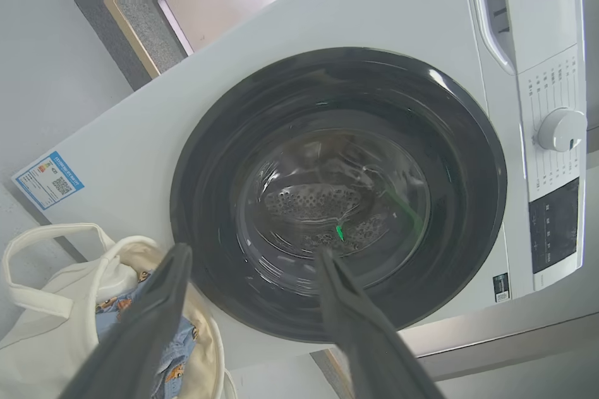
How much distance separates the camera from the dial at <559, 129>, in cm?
Somewhere near 39.0 centimeters.
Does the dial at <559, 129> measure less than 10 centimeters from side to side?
yes
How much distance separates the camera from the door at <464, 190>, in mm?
That's 444 millimeters.
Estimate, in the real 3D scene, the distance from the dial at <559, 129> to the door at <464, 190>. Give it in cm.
I get 13.5 centimeters.
